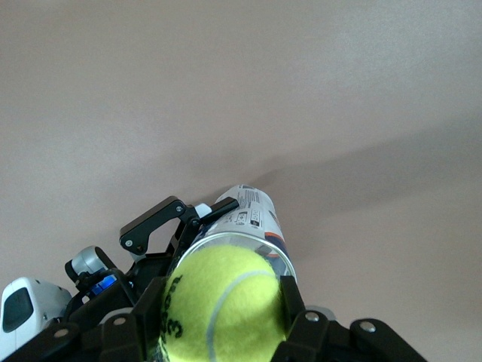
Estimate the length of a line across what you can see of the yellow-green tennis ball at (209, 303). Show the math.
Real span ≈ 5.3 cm
Edges: (163, 303), (282, 303)
Span in pixels = 282 - 163 = 119 px
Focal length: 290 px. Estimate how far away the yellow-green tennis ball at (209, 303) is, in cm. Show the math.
Depth = focal length × real span / span in pixels = 290 × 5.3 / 119 = 12.9 cm
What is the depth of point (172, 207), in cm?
24.8
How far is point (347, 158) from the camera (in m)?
0.378
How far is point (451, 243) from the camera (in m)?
0.388
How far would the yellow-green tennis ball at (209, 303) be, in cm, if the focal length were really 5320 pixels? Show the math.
Depth = focal length × real span / span in pixels = 5320 × 5.3 / 119 = 236.9 cm
